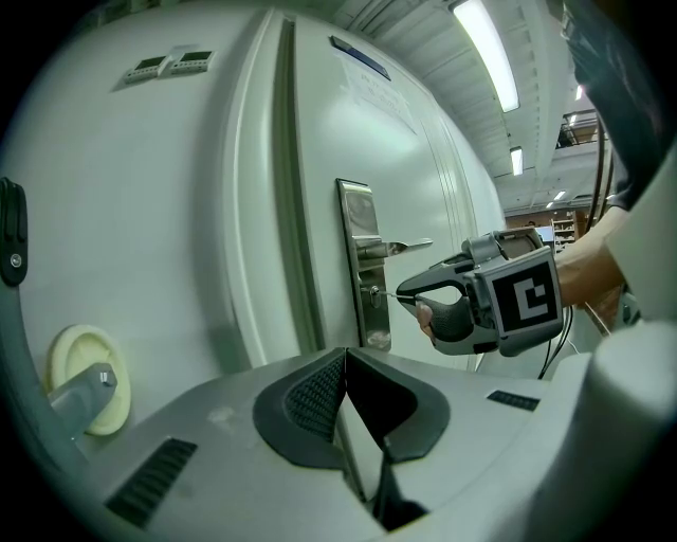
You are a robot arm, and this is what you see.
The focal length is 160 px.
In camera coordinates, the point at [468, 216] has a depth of 66 centimeters.
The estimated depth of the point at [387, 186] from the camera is 31 centimeters.
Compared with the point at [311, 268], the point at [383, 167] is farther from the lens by 10 centimeters.
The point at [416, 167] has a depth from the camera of 40 centimeters.
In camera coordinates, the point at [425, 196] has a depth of 41 centimeters.
